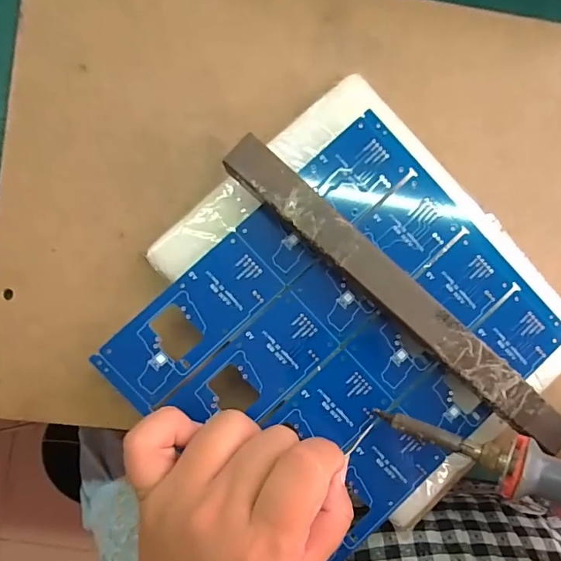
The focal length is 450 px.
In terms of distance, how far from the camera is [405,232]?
0.240m

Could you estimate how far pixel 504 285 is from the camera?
232mm

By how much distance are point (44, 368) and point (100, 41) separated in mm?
180

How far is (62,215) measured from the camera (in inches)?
10.88

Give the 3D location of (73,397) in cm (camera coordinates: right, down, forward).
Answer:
(-11.1, 6.7, 25.9)

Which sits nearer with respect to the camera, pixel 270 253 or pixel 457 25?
pixel 270 253

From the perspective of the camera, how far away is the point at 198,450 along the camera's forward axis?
0.187 m

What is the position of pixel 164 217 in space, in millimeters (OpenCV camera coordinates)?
(-61, -31, 273)

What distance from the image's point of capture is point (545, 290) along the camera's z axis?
238 millimetres

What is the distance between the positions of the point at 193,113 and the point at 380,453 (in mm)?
212

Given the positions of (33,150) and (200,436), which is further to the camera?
(33,150)

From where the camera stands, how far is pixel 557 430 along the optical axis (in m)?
0.200

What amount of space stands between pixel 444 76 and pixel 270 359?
194 mm

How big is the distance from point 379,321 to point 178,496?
12.7 centimetres

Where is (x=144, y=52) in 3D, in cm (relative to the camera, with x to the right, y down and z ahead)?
(-6.9, -11.9, 28.7)

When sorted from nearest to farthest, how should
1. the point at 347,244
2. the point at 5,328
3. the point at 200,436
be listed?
1. the point at 200,436
2. the point at 347,244
3. the point at 5,328

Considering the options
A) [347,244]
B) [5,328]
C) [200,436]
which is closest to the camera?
[200,436]

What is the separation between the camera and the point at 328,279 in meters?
0.238

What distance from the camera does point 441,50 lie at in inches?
10.96

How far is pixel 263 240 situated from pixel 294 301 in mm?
35

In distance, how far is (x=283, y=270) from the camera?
9.46 inches

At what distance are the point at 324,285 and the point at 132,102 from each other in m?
0.148

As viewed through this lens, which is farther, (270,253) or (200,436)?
(270,253)
